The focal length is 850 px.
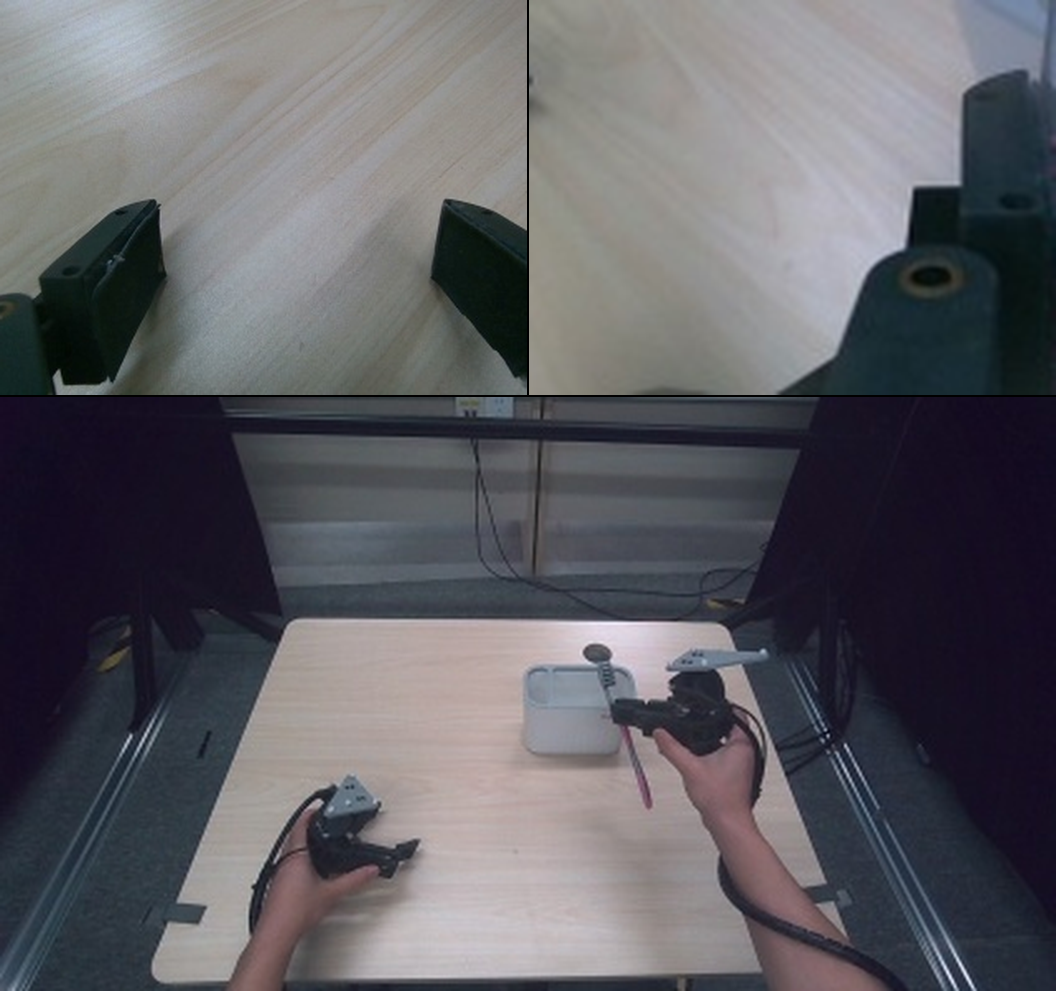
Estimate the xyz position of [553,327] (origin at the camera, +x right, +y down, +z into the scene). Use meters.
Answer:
(-0.083, 0.046, 0.342)

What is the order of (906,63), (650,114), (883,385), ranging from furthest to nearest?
(650,114) → (906,63) → (883,385)

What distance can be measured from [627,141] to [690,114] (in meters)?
0.028

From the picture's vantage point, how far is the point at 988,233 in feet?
0.255

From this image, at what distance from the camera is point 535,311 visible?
1.146ft

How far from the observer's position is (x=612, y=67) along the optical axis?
416 mm

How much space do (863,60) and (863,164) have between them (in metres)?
0.055

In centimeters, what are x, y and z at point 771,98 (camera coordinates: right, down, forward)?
(-0.8, -4.2, 36.6)

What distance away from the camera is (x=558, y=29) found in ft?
1.470

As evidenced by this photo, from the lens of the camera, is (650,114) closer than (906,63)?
No

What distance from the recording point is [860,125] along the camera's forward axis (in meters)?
0.340

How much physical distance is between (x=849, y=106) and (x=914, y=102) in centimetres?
2.8

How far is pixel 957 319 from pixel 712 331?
0.253 metres

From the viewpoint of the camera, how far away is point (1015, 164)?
0.085 metres

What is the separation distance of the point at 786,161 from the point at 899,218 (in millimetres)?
58

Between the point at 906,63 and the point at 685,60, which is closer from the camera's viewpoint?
the point at 906,63

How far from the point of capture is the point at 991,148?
89 mm

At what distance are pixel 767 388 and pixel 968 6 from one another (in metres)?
0.147

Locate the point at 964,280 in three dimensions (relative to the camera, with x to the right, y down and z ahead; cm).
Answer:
(1.4, 0.7, 7.0)

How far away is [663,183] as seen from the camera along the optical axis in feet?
1.187

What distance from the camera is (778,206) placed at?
13.06 inches

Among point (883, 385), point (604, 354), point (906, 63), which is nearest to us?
point (883, 385)
